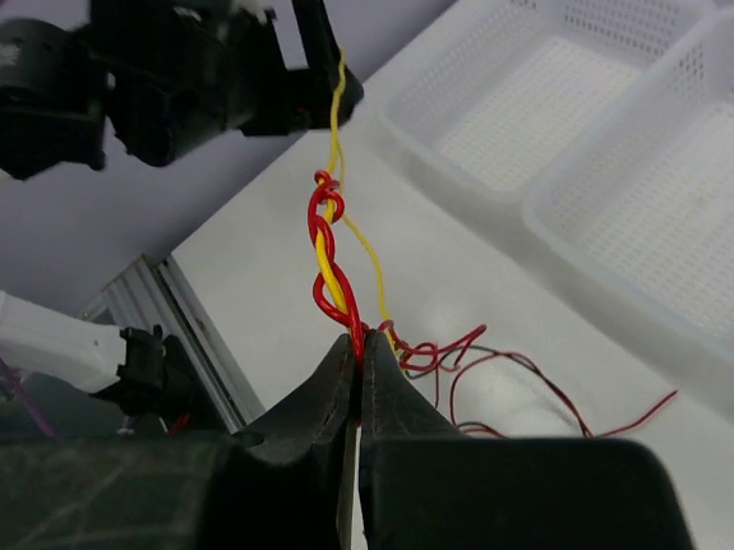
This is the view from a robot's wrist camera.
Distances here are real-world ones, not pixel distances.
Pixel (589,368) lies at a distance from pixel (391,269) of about 0.269m.
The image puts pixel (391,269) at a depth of 0.666m.
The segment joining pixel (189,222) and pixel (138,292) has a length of 0.147m.
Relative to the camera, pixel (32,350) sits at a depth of 0.498m.
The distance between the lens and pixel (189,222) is 0.879m.
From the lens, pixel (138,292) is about 0.820m away.
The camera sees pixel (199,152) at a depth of 0.813m.
